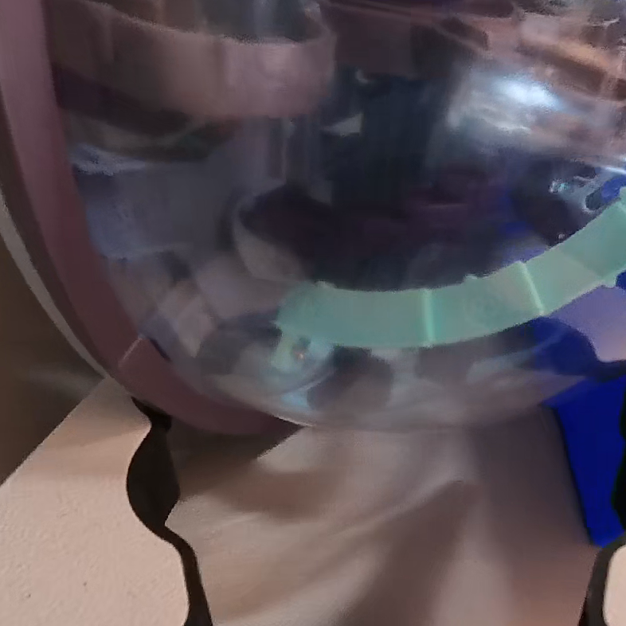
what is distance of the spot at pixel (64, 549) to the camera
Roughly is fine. 0.08 m from the camera.
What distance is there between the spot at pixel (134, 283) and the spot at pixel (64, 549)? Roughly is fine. Just about 0.03 m.
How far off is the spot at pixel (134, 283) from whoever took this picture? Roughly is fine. The camera is 0.08 m from the spot at pixel (134, 283).
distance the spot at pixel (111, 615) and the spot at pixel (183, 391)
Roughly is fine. 0.04 m
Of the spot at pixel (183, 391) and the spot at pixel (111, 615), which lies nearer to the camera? Looks like the spot at pixel (111, 615).
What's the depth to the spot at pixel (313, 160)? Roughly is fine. Approximately 0.07 m.
